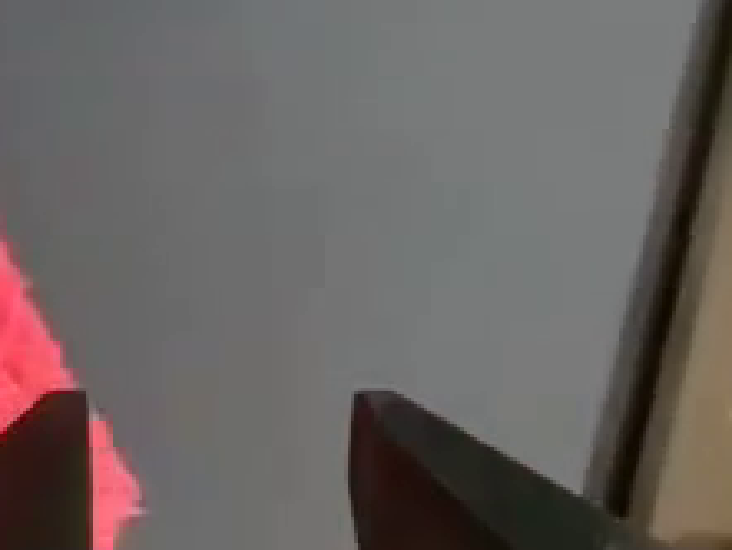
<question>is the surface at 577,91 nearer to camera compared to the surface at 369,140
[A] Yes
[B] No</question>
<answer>B</answer>
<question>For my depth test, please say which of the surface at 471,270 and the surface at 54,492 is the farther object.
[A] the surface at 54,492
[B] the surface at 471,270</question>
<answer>B</answer>
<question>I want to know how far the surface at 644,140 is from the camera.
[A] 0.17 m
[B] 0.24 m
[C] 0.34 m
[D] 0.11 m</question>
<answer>B</answer>
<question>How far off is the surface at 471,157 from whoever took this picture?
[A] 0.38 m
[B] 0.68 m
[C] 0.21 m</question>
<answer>C</answer>
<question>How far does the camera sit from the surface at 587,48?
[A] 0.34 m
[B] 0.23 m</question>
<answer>B</answer>
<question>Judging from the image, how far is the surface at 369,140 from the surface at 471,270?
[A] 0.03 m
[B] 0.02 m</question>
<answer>A</answer>
